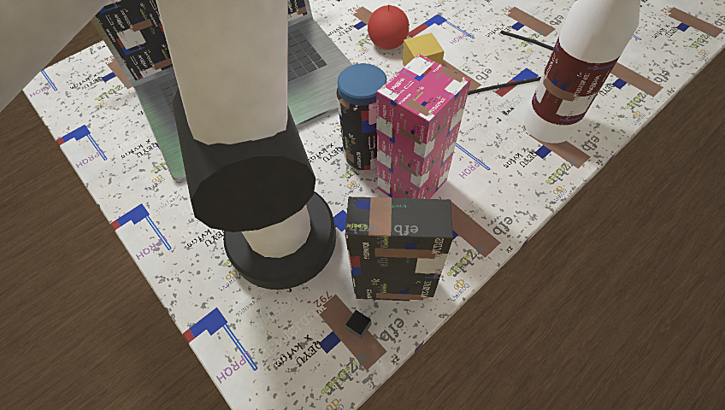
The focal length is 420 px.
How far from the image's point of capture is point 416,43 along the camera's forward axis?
26.91 inches

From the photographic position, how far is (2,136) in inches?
68.94

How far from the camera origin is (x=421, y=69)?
0.454 meters

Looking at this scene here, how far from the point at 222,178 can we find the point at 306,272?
208 millimetres

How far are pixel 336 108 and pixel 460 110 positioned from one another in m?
0.253

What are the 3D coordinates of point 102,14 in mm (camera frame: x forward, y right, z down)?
(626, -387, -282)

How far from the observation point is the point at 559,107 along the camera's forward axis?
572mm

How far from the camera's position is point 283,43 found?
292 millimetres

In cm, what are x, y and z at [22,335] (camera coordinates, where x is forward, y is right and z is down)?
(132.0, -106.4, 40.8)

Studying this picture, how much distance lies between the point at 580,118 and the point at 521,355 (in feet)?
2.849

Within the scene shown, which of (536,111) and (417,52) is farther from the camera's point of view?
(417,52)

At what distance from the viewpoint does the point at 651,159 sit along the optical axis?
1.573 m

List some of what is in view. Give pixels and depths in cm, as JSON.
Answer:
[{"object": "jar", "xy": [359, 113], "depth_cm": 51.0}, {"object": "box", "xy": [418, 128], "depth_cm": 43.6}, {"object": "block", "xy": [358, 324], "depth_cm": 48.3}]

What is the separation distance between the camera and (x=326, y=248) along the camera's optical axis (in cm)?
52.0

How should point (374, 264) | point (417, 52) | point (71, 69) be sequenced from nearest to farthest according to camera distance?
point (374, 264), point (417, 52), point (71, 69)

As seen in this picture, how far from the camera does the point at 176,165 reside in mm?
621

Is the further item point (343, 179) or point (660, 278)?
point (660, 278)

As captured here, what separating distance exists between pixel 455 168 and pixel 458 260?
0.477ft
